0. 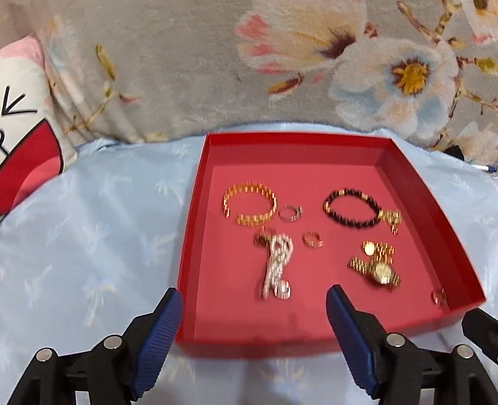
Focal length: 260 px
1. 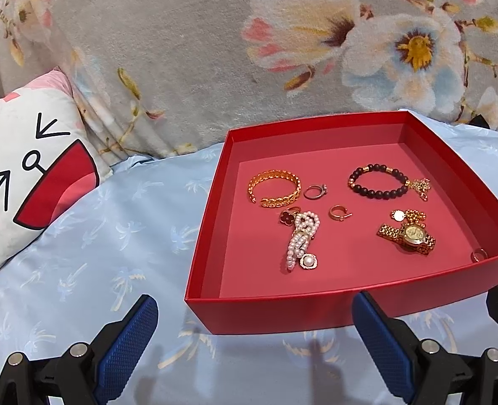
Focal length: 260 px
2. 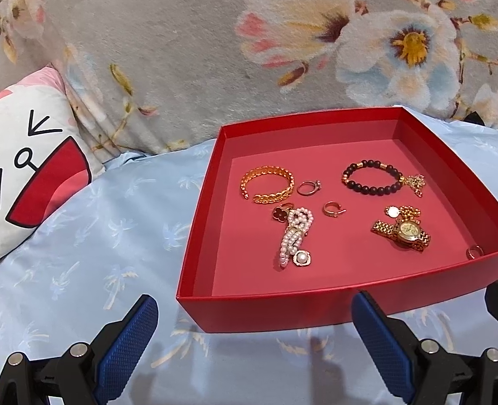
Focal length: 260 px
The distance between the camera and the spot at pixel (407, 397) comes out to 0.05 meters.
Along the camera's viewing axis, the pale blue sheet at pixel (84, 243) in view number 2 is 0.28 meters out.
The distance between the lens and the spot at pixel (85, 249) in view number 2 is 0.27 meters.
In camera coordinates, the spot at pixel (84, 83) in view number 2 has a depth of 0.40 meters.
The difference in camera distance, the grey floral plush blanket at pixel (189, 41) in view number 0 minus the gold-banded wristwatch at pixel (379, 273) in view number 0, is 0.11 meters.
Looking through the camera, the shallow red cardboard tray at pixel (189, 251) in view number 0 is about 0.19 meters away.
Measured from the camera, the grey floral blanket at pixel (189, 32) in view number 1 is 0.33 meters away.
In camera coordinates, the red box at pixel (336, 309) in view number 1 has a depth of 0.13 meters.
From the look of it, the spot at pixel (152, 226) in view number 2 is 0.27 meters from the camera.
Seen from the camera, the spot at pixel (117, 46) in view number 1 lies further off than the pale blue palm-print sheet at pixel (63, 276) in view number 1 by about 0.10 meters.
